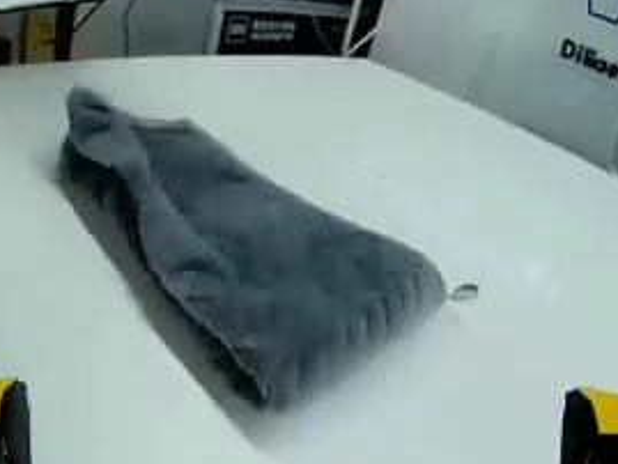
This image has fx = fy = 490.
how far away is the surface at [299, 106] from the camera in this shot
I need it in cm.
77.7
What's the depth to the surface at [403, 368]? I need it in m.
0.331
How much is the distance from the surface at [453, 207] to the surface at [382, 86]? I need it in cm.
56.1
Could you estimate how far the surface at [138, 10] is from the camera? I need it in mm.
1841
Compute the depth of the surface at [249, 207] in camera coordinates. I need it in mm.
401
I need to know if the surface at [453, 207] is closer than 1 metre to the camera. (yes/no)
yes
